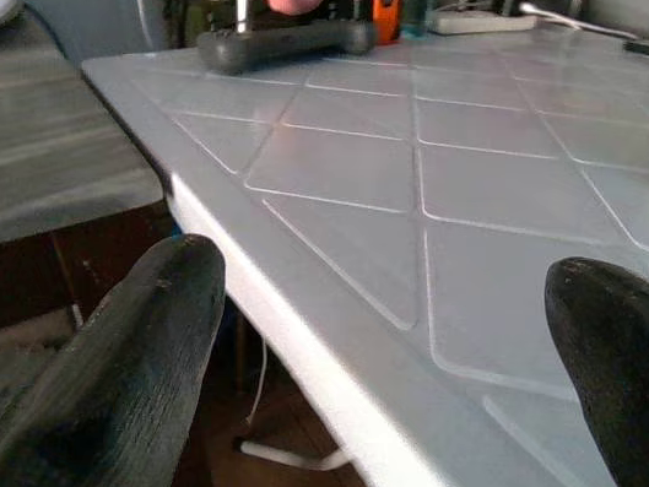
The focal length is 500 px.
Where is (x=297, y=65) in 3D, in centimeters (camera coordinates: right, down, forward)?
(-2.8, -18.7, 52.4)

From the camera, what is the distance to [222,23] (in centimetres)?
65.0

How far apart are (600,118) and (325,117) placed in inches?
9.14

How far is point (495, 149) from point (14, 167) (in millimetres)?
316

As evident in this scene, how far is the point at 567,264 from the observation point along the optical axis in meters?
0.094

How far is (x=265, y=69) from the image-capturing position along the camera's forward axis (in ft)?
1.667

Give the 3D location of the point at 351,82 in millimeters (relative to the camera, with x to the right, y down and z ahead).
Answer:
(26, -154, 475)

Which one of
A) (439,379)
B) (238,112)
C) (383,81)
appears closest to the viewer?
(439,379)

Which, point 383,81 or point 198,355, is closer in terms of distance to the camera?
point 198,355

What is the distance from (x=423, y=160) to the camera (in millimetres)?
327

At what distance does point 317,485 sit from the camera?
2.958ft

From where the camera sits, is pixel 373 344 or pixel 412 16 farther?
pixel 412 16

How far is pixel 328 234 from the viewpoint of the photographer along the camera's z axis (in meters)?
0.250

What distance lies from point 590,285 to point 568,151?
0.965 ft

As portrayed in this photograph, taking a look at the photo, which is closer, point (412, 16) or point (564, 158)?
point (564, 158)

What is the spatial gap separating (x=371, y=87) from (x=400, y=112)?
70 millimetres

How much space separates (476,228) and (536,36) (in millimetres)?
592

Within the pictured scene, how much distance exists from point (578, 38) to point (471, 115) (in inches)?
17.44

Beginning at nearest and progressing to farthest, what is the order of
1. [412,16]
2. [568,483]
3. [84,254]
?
[568,483], [84,254], [412,16]

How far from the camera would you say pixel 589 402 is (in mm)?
83

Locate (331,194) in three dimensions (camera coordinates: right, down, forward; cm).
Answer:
(0.4, -2.8, 28.7)

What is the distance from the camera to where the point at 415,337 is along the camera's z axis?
0.617ft

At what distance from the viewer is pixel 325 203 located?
277 mm
